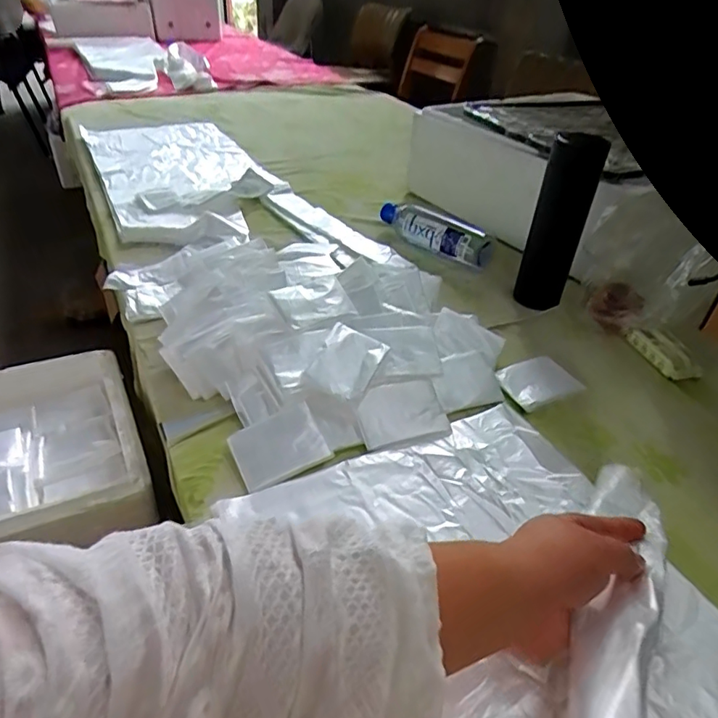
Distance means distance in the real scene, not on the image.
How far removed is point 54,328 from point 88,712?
175.7 cm

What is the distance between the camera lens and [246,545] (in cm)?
26.6

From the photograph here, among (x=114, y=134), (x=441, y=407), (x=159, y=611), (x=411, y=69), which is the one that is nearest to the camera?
(x=159, y=611)

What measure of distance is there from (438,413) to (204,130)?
3.551ft

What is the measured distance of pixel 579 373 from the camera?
2.073 ft

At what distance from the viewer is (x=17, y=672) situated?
0.584 feet

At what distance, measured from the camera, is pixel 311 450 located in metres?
0.51

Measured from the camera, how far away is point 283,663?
249 millimetres

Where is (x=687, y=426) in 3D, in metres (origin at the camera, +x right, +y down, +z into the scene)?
(0.351, 0.073, 0.573)

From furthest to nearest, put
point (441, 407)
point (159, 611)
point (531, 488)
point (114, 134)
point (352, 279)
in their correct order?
1. point (114, 134)
2. point (352, 279)
3. point (441, 407)
4. point (531, 488)
5. point (159, 611)

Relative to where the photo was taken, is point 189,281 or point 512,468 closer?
point 512,468

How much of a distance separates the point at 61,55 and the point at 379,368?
200.7 centimetres

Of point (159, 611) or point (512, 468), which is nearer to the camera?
point (159, 611)

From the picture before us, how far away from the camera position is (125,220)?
3.062 ft

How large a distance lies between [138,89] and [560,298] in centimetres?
141.1

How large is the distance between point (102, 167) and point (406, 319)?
2.781 ft

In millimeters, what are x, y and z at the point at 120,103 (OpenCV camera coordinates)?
(-676, -725, 1521)

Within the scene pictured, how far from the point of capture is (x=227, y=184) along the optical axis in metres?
1.05

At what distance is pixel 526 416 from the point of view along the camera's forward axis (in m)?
0.57

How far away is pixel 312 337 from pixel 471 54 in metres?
1.89

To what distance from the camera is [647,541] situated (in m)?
0.41

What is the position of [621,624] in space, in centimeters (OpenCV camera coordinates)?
(16.8, 17.0, 34.3)

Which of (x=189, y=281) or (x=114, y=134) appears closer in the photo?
(x=189, y=281)
